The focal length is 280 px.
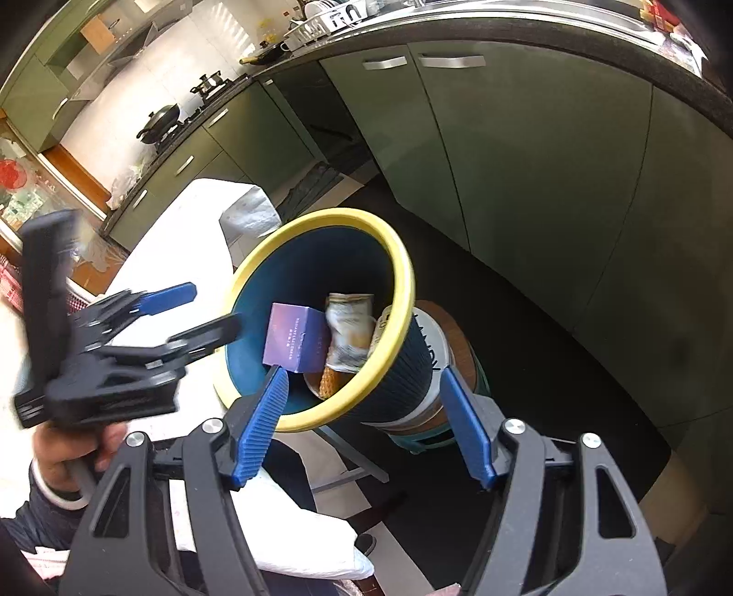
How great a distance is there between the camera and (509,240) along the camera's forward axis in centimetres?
60.3

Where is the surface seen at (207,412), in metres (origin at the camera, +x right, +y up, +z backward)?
(-0.143, -0.103, -0.215)

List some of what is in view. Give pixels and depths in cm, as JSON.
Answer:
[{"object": "round stool", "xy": [461, 355], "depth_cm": 47.6}]

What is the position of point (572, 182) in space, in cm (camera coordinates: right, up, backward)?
(31.1, 17.4, -30.7)

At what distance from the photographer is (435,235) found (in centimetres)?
101.3

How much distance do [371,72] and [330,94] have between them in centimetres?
32.0

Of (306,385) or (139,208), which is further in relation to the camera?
(139,208)

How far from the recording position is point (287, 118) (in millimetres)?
1354

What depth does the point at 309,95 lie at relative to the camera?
85.3cm

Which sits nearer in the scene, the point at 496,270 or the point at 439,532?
the point at 439,532

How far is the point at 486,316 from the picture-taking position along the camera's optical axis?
799mm

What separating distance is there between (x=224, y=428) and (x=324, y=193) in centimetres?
157.2

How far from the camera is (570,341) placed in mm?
643

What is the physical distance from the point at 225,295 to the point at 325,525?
275mm

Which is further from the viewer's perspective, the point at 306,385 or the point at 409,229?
the point at 409,229

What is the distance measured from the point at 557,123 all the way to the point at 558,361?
63.4 centimetres

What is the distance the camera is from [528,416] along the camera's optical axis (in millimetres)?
623

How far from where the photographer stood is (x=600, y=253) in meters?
0.343
